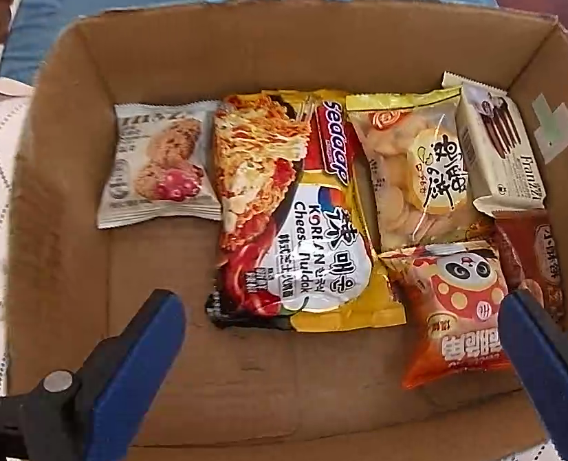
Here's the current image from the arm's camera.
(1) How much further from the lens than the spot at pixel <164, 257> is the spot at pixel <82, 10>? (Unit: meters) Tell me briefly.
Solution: It's 0.555 metres deeper.
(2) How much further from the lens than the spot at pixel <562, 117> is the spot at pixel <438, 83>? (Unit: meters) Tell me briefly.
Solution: It's 0.045 metres deeper.
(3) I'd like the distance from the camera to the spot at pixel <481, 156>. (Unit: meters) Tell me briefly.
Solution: Around 0.259 metres.
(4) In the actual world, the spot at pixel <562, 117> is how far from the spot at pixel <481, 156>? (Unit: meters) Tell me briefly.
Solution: I'd say 0.071 metres.
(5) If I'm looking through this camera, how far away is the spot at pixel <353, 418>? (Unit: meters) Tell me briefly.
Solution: 0.245 metres or so.
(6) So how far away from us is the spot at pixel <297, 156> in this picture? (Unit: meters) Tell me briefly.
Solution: 0.261 metres or so.
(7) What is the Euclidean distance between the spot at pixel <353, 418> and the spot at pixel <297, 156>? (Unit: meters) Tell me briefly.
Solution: Close to 0.169 metres.
